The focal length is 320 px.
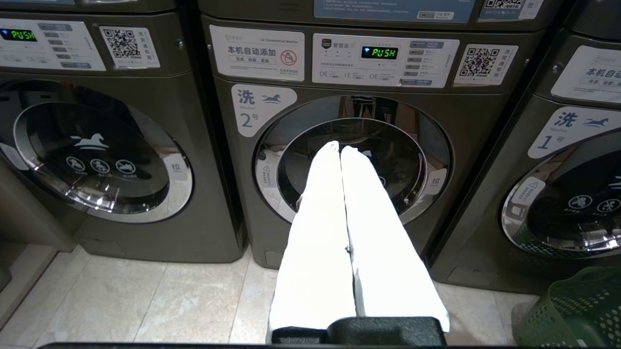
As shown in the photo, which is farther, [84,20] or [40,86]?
[40,86]

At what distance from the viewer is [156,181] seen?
3.229 ft

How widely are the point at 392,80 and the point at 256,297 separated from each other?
95.2 centimetres

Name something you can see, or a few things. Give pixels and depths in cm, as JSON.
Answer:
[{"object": "green laundry basket", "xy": [578, 308], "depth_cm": 116.3}, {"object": "floor", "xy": [141, 303], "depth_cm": 122.0}]

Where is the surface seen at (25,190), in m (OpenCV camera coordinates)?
(-0.960, 0.055, 1.090)

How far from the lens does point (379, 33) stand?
0.605m

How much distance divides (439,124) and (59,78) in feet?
2.833

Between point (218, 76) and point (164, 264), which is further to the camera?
point (164, 264)

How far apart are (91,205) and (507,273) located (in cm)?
144.2

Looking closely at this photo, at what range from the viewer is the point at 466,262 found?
3.780 ft

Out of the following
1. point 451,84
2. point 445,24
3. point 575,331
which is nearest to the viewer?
point 445,24

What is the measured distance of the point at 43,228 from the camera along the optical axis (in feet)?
4.056

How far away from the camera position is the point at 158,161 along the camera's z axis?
3.013 feet

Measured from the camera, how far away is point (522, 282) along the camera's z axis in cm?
119.6

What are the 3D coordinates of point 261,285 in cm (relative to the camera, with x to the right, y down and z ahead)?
(-19.1, 43.7, 128.0)

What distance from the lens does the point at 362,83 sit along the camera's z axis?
2.244 ft

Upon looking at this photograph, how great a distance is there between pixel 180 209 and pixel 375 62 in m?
0.767

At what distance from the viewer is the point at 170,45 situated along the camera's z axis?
0.677 meters
